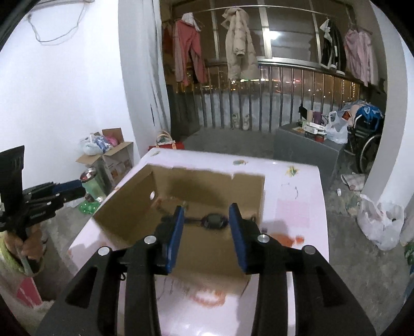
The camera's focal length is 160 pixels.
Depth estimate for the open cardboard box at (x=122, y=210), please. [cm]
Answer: Around 34.1 cm.
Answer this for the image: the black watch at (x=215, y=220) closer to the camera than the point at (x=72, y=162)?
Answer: yep
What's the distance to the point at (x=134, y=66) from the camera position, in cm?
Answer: Somewhere near 107.5 cm.
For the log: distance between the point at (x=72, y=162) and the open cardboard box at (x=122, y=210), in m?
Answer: About 1.398 m, straight-line.
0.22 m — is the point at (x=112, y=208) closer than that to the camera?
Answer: nope
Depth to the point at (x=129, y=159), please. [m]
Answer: Estimated at 1.482 m.
